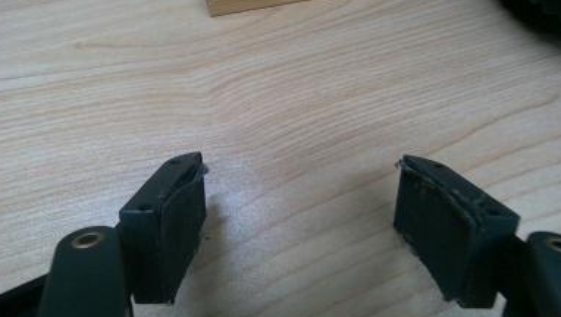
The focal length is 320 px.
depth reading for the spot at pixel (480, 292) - 6.9 cm.
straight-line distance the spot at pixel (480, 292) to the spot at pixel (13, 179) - 14.6 cm.
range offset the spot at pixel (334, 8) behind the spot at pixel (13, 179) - 5.3 cm.
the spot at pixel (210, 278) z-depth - 9.7 cm.
